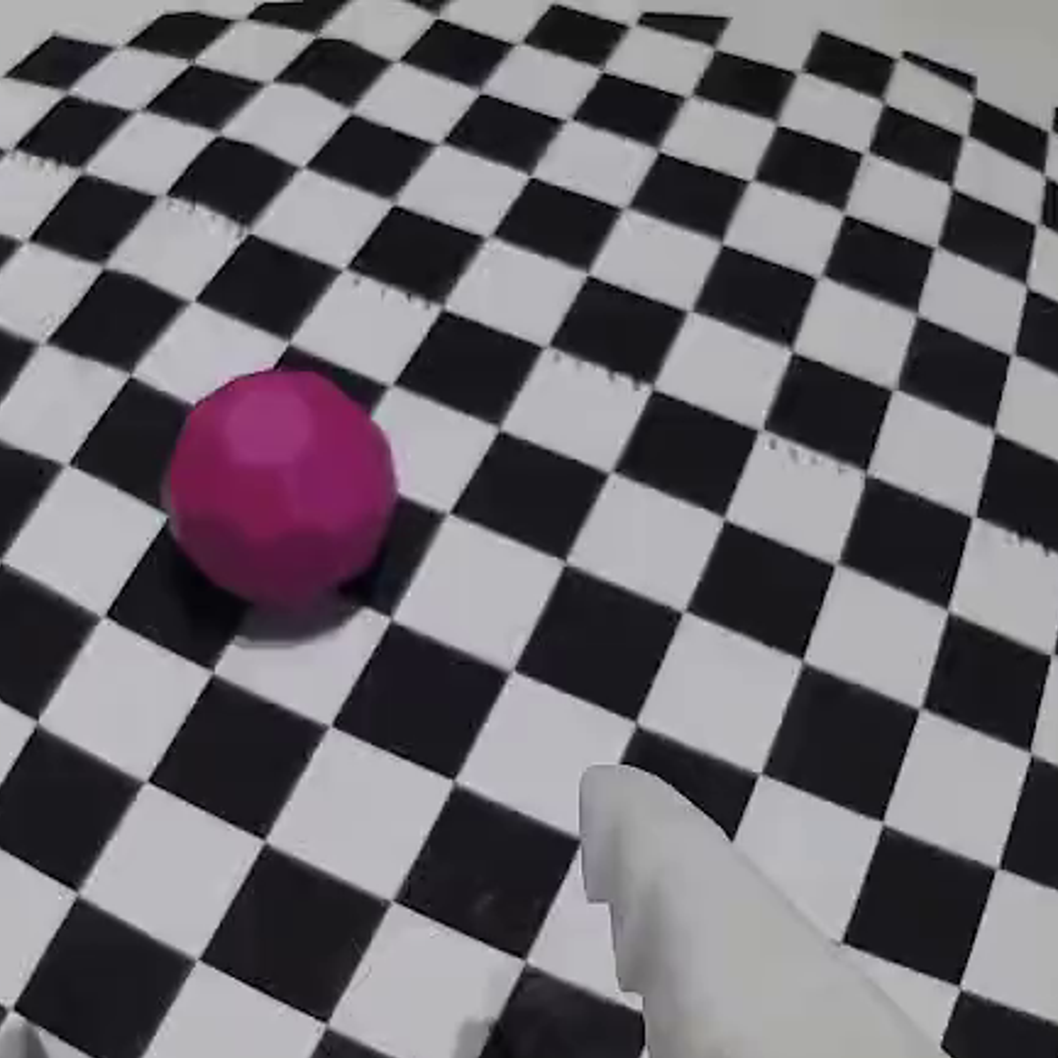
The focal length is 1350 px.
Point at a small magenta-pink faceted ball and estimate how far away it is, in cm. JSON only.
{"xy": [282, 494], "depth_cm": 18.0}
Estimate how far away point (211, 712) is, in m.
0.195
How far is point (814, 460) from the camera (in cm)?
22.1
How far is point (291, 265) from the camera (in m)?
0.238
